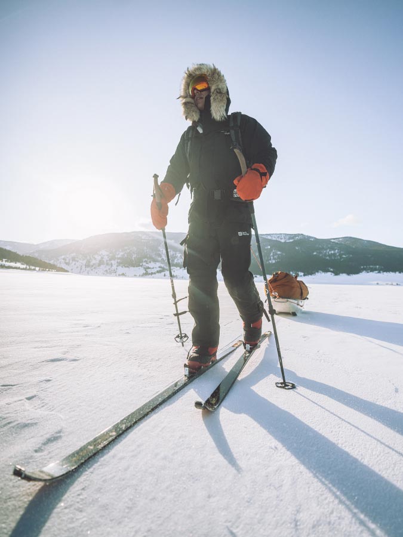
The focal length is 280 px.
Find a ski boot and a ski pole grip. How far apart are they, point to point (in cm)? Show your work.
Ski boot: at (252, 335), depth ~ 173.2 cm
Ski pole grip: at (157, 191), depth ~ 182.7 cm
Gap across the image ~ 108.1 cm
Depth gap = 182.7 - 173.2 = 9.5 cm
Straight-line distance = sqrt(gap across the image**2 + depth gap**2) = sqrt(108.1**2 + 9.5**2) = 108.5 cm
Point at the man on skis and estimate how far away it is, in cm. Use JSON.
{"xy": [215, 207], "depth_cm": 166.4}
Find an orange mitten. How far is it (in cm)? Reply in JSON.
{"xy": [164, 203], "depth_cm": 187.9}
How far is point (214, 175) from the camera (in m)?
1.699
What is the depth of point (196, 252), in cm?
169.5
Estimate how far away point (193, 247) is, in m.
1.708
